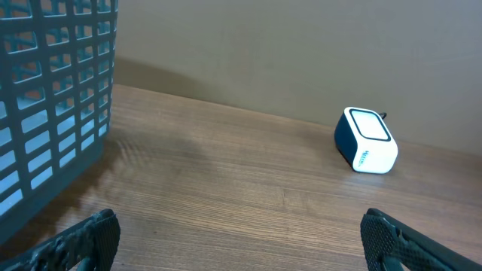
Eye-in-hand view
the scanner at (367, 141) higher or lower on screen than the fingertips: higher
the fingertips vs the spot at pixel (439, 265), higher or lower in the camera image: higher
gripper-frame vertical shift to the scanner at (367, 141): down 138 millimetres
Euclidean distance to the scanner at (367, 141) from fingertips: 433 millimetres
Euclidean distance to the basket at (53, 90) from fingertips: 229 millimetres
